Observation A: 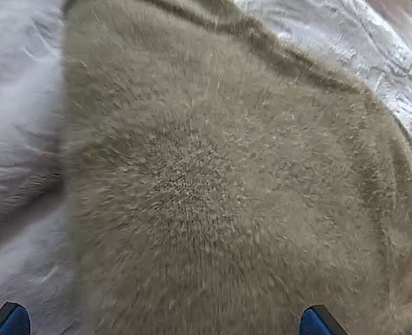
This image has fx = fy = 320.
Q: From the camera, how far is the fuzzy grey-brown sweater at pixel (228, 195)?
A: 116 mm
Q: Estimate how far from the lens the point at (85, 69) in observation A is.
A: 110 mm
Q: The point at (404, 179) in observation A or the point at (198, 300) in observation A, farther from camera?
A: The point at (404, 179) in observation A
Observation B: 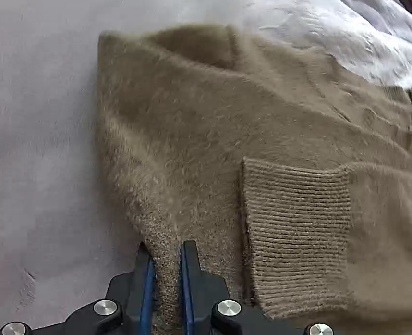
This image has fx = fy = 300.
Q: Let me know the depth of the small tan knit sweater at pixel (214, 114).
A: 154 mm
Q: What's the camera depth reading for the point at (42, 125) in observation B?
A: 130 mm
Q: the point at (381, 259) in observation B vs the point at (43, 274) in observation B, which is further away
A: The point at (381, 259) in observation B
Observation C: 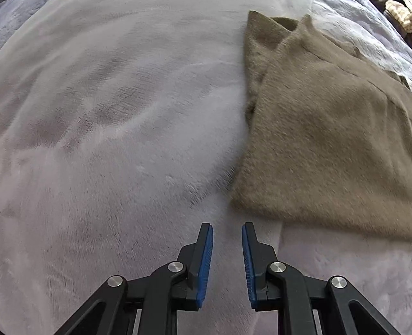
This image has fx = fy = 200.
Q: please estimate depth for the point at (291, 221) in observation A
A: 126 mm
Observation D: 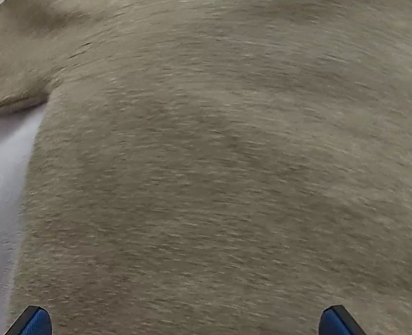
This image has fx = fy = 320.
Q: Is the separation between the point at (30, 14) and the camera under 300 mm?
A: Yes
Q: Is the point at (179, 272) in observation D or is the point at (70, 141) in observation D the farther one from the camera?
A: The point at (70, 141) in observation D
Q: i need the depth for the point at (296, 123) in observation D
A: 136 mm
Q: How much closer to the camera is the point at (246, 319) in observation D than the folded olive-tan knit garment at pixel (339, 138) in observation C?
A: 32 mm
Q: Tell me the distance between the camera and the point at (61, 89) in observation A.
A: 109 mm
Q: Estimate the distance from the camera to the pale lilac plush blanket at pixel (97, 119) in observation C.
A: 145 mm
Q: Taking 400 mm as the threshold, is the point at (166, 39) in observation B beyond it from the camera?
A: No
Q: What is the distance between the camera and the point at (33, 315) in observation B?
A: 100 mm
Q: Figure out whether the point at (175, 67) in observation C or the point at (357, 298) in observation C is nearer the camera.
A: The point at (357, 298) in observation C
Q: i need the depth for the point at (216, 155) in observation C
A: 148 mm
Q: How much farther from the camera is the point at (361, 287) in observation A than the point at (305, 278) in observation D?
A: 20 mm
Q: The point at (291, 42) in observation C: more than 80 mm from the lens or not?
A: Yes
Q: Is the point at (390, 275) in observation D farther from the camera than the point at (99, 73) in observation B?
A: No
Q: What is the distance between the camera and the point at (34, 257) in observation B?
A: 110 mm
